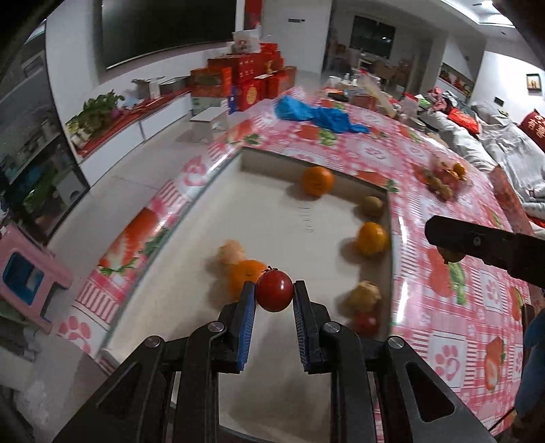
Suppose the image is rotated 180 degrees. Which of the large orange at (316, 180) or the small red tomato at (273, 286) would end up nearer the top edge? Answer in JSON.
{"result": "the small red tomato"}

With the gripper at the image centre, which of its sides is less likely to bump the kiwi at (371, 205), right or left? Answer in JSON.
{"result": "left"}

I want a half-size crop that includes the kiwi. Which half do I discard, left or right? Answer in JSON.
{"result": "left"}

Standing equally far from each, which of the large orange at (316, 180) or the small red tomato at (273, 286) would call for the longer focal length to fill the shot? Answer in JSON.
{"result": "the small red tomato"}

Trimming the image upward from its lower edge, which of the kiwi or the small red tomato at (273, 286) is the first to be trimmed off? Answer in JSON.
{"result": "the small red tomato"}

